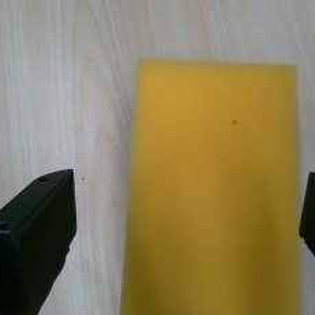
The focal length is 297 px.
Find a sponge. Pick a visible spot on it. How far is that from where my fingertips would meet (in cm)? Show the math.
Where the fingertips would meet: at (182, 186), depth ~ 11.2 cm
Sponge: at (214, 191), depth ~ 11.8 cm
Forward = object depth - fingertip depth = 11.8 - 11.2 = 0.6 cm
Right of the fingertips ~ 1.4 cm
Down from the fingertips ~ 0.3 cm
Distance = sqrt(forward**2 + right**2 + down**2) = sqrt(0.6**2 + 1.4**2 + 0.3**2) = 1.6 cm
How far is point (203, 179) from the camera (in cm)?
11.9
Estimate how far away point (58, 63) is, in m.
0.165
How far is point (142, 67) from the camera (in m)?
0.125
